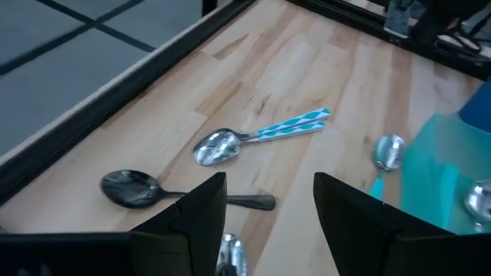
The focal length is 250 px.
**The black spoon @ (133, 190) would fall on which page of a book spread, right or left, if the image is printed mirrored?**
right

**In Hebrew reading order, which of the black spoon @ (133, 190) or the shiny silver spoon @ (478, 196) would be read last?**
the black spoon

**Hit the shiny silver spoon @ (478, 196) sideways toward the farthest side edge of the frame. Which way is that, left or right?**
left

